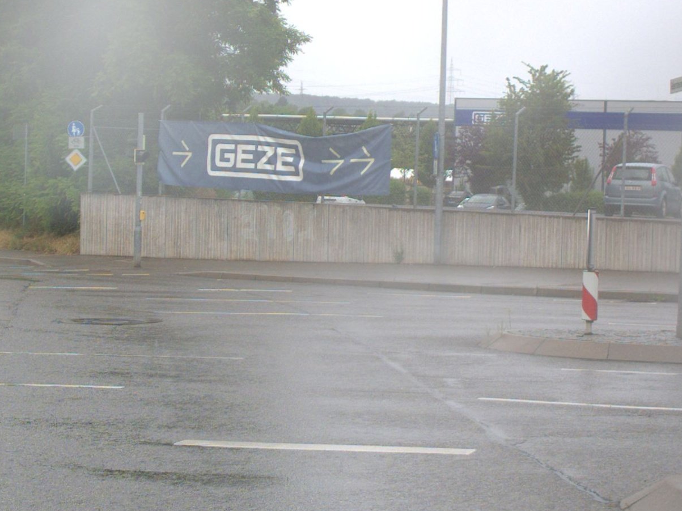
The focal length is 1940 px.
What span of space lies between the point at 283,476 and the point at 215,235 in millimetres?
33823

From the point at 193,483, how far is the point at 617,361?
9219mm

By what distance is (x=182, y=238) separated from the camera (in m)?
45.0

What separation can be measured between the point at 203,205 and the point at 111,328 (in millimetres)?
22441

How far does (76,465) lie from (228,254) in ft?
108

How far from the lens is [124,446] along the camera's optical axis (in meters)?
11.7

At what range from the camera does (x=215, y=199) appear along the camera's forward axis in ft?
145

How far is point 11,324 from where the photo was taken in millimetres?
22614

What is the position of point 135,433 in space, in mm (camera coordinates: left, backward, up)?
(1319, -12430, -1130)

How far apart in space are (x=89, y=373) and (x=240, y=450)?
585 centimetres

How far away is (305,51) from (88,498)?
131 feet

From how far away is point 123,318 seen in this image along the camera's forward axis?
24.2m

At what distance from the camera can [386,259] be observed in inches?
1613

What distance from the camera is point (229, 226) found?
4393cm

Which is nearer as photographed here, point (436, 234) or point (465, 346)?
point (465, 346)

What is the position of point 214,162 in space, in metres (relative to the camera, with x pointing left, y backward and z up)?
(2.91, -44.43, 2.12)

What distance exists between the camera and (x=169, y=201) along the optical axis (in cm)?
4528

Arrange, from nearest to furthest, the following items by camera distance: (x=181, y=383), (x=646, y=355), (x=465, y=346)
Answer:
(x=181, y=383) → (x=646, y=355) → (x=465, y=346)

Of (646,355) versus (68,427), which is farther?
(646,355)

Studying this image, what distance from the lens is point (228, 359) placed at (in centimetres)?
1828

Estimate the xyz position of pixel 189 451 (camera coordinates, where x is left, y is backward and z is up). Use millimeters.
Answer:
(896, -11462, -1148)

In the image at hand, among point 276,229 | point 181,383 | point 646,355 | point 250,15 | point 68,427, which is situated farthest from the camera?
point 250,15

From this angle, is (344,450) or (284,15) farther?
(284,15)
